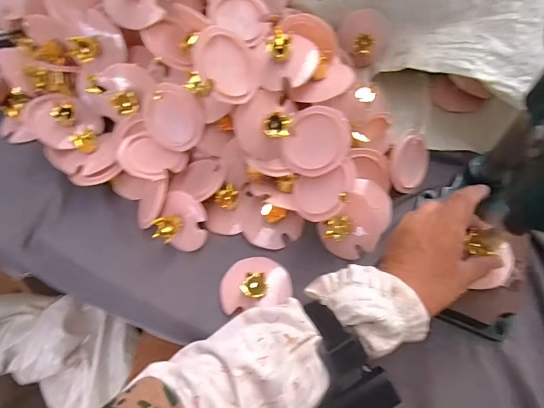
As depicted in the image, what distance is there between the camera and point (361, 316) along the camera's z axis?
27.5 centimetres

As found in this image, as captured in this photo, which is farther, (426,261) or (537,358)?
(537,358)

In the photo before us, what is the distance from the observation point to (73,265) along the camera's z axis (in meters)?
0.45

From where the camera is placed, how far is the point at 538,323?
0.36 m

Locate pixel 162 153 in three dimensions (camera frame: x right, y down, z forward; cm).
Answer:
(-13.2, -6.1, 41.2)

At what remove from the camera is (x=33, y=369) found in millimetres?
565

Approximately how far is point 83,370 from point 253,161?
0.52 m

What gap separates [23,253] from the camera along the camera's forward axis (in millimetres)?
436

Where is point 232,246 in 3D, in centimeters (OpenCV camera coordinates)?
(-4.8, 5.1, 41.3)

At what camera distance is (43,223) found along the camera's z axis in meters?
0.44

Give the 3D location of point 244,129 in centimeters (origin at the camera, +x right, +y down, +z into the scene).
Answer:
(-3.0, -8.2, 37.7)

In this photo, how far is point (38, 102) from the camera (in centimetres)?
44.4

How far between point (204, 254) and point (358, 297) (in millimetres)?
197

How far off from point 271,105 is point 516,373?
36.8 centimetres

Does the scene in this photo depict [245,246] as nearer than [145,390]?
No

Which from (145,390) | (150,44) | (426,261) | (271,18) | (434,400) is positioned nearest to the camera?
(145,390)

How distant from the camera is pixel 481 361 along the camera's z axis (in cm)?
34.5

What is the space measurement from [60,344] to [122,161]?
1.249 ft

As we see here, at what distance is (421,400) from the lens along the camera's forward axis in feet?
1.07

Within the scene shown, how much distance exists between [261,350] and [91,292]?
285mm

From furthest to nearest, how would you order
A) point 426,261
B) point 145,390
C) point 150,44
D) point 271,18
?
1. point 271,18
2. point 150,44
3. point 426,261
4. point 145,390

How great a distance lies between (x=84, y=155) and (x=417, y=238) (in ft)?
1.28

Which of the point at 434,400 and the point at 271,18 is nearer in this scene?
the point at 434,400
